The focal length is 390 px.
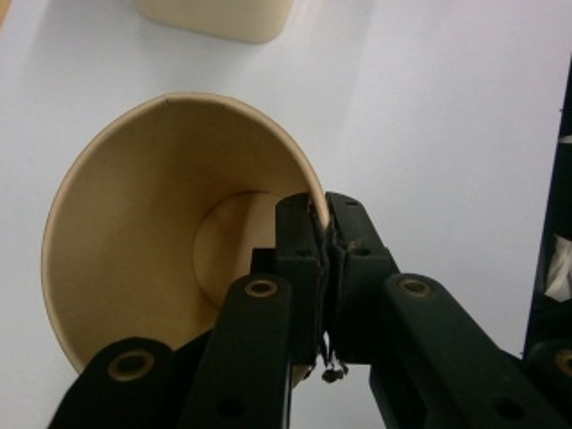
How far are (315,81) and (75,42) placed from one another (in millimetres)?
224

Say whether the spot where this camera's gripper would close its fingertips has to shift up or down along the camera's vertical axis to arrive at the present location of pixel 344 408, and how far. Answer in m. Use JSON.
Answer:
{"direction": "down", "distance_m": 0.140}

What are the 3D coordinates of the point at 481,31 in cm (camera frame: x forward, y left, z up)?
(33.6, -16.9, 15.8)

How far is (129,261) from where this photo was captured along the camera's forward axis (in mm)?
141

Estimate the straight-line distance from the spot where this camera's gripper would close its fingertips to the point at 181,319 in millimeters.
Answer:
82

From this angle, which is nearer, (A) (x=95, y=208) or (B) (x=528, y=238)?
(A) (x=95, y=208)

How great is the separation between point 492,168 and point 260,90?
0.670ft

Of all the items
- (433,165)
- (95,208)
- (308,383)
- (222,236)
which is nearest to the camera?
(95,208)

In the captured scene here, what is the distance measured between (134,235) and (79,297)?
1.64 inches

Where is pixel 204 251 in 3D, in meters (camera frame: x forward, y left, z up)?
(0.190, 0.040, -0.018)

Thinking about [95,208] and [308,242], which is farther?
[95,208]

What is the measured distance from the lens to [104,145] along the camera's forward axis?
101 millimetres

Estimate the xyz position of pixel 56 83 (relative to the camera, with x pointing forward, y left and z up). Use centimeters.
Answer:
(34.5, 20.8, 11.9)

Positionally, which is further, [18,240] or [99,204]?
[18,240]

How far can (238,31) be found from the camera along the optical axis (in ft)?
1.076

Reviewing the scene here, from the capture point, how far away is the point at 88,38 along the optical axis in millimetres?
351

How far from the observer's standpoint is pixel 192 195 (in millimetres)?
172

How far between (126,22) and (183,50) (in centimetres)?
6.3

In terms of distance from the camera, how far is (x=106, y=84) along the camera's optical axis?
0.343 metres

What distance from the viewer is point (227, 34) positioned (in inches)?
13.28

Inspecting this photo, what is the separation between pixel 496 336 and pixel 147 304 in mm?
268

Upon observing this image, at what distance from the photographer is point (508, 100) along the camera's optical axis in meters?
0.326

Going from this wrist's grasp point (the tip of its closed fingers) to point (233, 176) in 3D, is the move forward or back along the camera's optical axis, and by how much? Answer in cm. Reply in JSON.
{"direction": "forward", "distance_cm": 5.6}

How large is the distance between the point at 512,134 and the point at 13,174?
1.399 feet

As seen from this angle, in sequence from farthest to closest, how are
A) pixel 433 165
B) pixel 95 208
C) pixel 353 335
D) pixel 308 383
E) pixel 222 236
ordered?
pixel 433 165 → pixel 308 383 → pixel 222 236 → pixel 95 208 → pixel 353 335

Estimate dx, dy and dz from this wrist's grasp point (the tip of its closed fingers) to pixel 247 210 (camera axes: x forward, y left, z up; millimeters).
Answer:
(77, 26, 10)

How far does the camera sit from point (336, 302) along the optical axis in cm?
8.0
